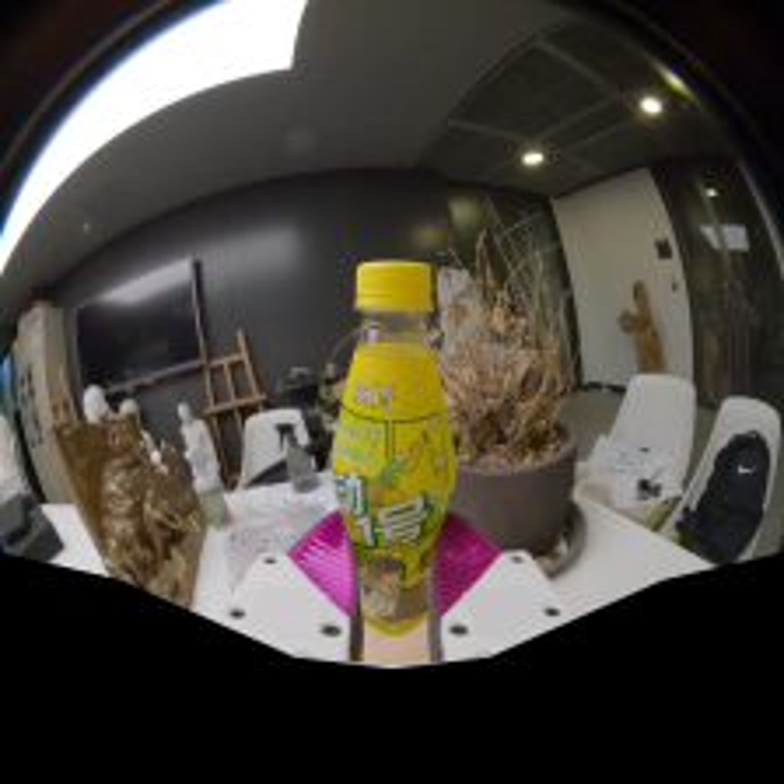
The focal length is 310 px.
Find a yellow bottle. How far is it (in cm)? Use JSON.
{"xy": [393, 453], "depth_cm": 9.9}
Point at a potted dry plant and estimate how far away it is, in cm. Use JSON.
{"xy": [509, 355], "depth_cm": 45.0}
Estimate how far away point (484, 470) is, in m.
0.371
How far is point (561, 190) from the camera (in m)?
2.856
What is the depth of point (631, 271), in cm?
246.8
